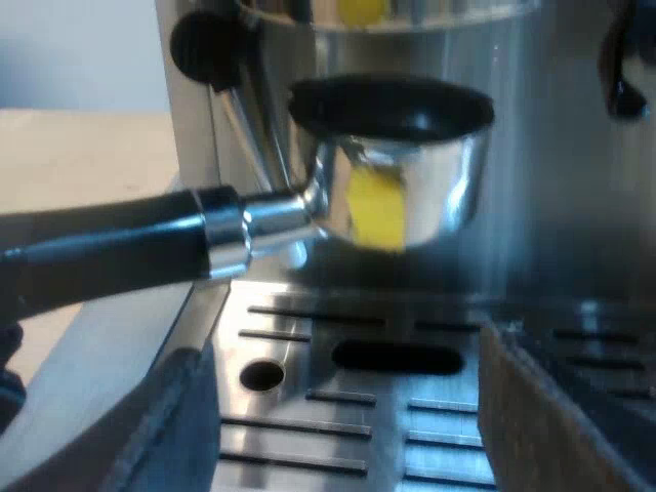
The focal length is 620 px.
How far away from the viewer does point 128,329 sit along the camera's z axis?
0.988 ft

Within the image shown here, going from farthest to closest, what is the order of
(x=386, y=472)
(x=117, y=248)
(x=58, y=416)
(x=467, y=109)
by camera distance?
(x=58, y=416), (x=386, y=472), (x=467, y=109), (x=117, y=248)

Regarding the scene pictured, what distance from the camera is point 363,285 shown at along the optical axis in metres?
0.303

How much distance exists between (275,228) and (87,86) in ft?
2.793

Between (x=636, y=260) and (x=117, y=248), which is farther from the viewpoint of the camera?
(x=636, y=260)

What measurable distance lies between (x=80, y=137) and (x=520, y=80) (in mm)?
476

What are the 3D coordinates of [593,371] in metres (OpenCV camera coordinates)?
(0.106, 0.047, 0.260)

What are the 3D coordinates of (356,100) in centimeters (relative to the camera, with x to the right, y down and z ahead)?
(0.6, -5.0, 20.2)

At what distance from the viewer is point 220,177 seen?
0.934 feet

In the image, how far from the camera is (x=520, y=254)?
0.283 metres

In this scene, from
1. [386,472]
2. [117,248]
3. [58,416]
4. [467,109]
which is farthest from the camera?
[58,416]

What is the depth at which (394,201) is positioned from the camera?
170 mm

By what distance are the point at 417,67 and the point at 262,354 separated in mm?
136

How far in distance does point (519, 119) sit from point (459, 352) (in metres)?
0.100

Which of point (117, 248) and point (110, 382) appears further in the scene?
point (110, 382)

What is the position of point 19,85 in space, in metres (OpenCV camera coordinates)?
(-0.473, -0.256, 0.942)

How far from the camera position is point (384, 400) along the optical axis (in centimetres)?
25.1

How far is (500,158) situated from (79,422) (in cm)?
20.4

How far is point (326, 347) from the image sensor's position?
0.276 metres

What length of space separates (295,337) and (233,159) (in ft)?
0.278

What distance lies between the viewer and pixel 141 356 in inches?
11.28

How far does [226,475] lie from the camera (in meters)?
0.227

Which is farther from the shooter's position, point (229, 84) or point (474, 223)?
point (474, 223)
